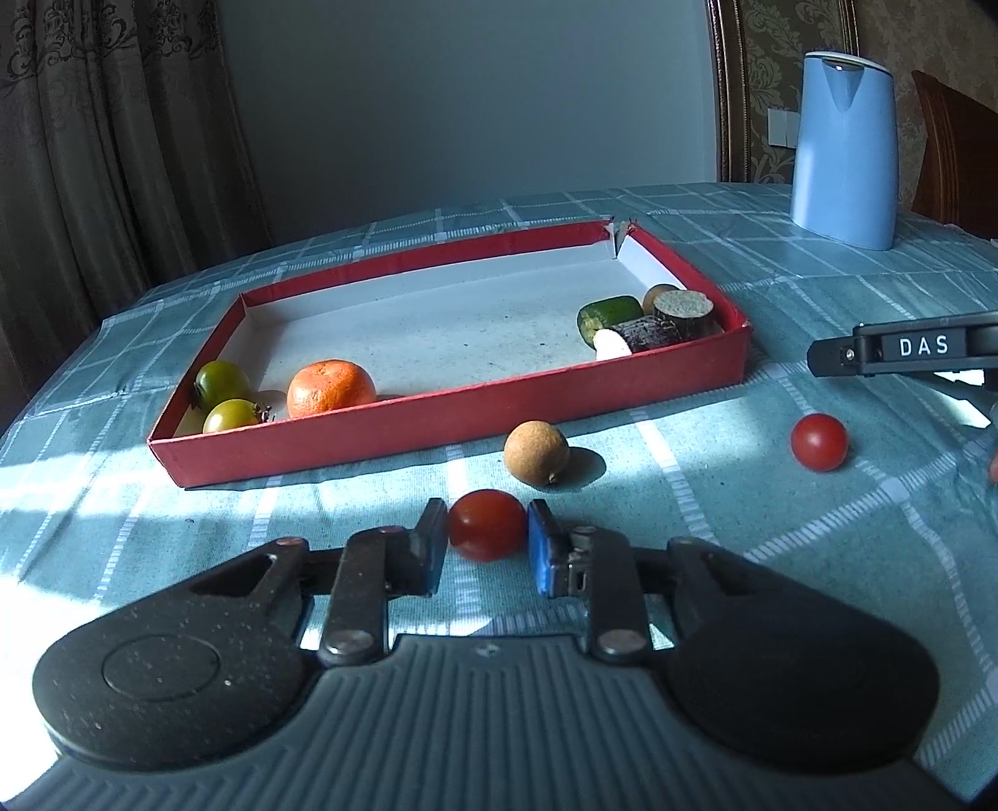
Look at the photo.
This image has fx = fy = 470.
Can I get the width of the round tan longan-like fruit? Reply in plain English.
Width-wise, the round tan longan-like fruit comes in at 1.0 inches.
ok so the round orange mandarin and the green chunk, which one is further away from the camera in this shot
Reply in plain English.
Out of the round orange mandarin and the green chunk, the one further from the camera is the green chunk.
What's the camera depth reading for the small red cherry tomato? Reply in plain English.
The distance between the camera and the small red cherry tomato comes out to 5.4 inches.
